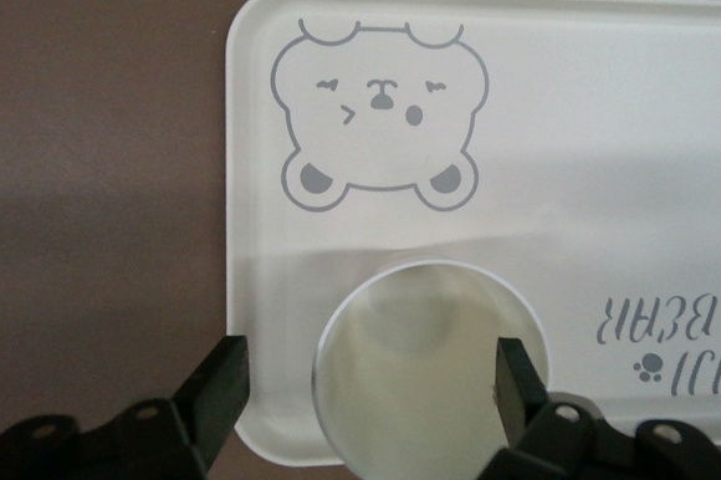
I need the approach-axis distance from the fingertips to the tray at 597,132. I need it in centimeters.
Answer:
8.5 centimeters.
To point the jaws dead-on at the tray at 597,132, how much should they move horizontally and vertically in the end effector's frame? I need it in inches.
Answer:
Right: 4.3 inches, up: 3.2 inches.
